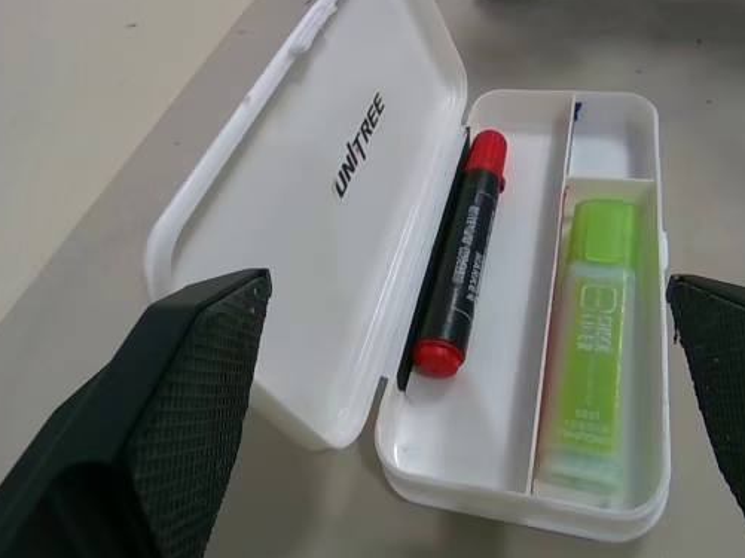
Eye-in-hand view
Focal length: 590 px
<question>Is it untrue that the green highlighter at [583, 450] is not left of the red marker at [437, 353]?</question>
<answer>no</answer>
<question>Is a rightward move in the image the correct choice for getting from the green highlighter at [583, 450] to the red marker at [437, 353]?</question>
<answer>no</answer>
